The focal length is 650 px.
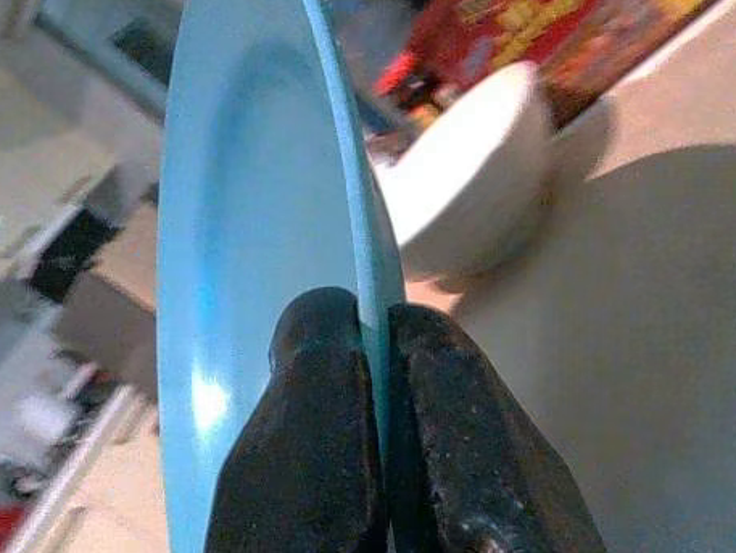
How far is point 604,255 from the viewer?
0.990 feet

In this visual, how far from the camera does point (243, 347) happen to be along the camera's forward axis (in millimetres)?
229

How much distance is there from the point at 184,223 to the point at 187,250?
0.42 inches

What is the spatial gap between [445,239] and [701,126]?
12.6cm

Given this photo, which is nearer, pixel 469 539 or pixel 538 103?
pixel 469 539

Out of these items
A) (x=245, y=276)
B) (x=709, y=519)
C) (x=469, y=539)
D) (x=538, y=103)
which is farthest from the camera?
(x=538, y=103)

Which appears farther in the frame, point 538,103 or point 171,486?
point 538,103

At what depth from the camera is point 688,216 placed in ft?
0.89

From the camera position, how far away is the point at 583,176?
1.205ft

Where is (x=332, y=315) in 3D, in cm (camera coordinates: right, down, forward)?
(-0.5, 0.5, 8.3)

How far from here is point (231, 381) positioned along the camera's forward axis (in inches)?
9.21

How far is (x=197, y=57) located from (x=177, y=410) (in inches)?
5.03

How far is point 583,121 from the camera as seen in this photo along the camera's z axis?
41.0 centimetres

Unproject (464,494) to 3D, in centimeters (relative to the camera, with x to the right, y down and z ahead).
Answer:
(0.9, 2.0, 6.0)

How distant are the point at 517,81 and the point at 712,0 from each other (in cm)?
10.3

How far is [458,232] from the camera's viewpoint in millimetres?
321

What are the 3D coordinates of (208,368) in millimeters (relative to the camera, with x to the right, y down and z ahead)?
(-60, 34, 242)

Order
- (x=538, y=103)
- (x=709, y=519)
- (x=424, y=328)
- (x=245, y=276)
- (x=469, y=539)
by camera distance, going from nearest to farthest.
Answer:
(x=469, y=539)
(x=424, y=328)
(x=709, y=519)
(x=245, y=276)
(x=538, y=103)

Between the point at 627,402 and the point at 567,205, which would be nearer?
the point at 627,402

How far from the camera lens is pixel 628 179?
33.0 centimetres

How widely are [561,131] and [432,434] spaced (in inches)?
15.22

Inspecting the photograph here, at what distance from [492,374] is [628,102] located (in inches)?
14.24

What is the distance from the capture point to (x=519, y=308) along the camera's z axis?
1.088 feet
